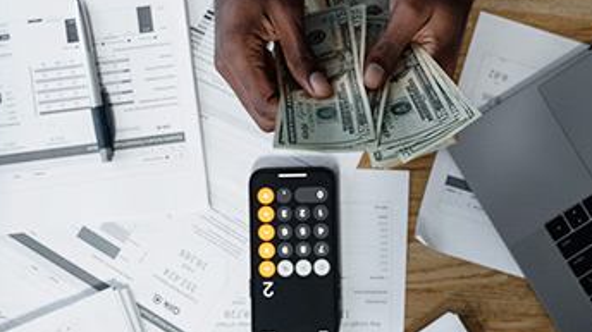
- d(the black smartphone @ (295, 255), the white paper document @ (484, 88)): 21 centimetres
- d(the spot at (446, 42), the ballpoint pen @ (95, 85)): 30 centimetres
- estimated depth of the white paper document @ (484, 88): 96 centimetres
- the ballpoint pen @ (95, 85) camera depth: 94 centimetres
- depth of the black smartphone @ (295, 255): 93 centimetres
